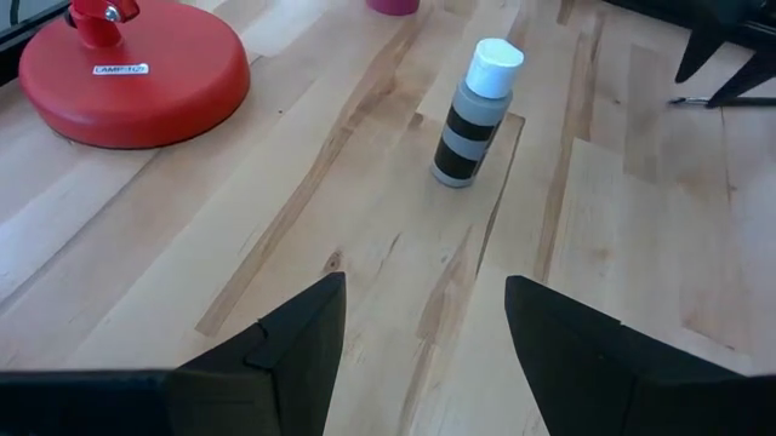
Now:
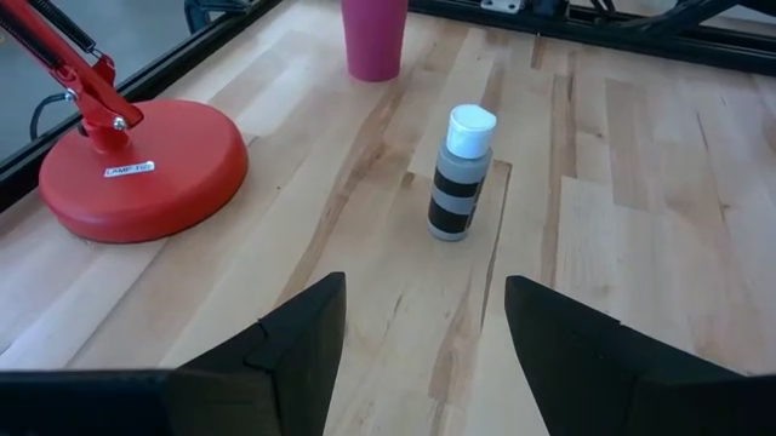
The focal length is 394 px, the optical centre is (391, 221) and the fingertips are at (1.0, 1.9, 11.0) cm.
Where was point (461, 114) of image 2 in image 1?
[489, 45]
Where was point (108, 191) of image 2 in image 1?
[95, 90]
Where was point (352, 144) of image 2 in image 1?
[362, 77]
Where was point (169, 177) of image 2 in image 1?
[163, 84]
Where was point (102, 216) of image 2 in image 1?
[87, 116]
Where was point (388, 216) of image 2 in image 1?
[392, 156]
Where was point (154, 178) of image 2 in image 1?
[147, 83]
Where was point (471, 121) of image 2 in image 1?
[498, 54]
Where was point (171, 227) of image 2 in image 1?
[163, 137]
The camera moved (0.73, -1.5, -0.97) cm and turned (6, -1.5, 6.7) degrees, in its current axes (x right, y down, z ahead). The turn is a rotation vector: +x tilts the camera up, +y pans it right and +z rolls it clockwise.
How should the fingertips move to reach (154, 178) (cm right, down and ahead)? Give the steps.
Same point in image 1: (147, 83)
Lens distortion: small, but there's too little parallax to triangulate reliably
Depth: about 28.4 cm
Right of the camera: about -17.3 cm
Down from the camera: about -3.1 cm
From the fingertips = (right, down, depth) - fingertips = (-17.3, -3.1, 28.4) - (1.0, 1.9, 11.0) = (-18.3, -5.0, 17.4) cm
Would the fingertips close on that exact spot? no
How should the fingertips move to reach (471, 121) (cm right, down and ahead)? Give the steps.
Same point in image 1: (498, 54)
Lens distortion: small
With the camera's turn undone = (498, 54) rotated by (-6, 1.5, -6.7) degrees = (487, 88)
Shift in y = 88 - 121 = -33 px
Pixels from centre = 88 - 221 = -133 px
Depth = (focal length * move down - pixels from centre * move ahead) / shift = (394 * (-1.5) - (-133) * (-0.97)) / (-33) = (-591 - 129.01) / (-33) = -720.01 / (-33) = 21.8 cm
Right of the camera = (x - centre x) * depth / focal length = (471 - 391) * 21.8 / 394 = 4.4 cm
Down from the camera = (y - centre y) * depth / focal length = (121 - 221) * 21.8 / 394 = -5.5 cm
From the fingertips = (right, down, depth) - fingertips = (4.4, -5.5, 21.8) - (1.0, 1.9, 11.0) = (3.4, -7.4, 10.8) cm
Would the fingertips close on that exact spot? no
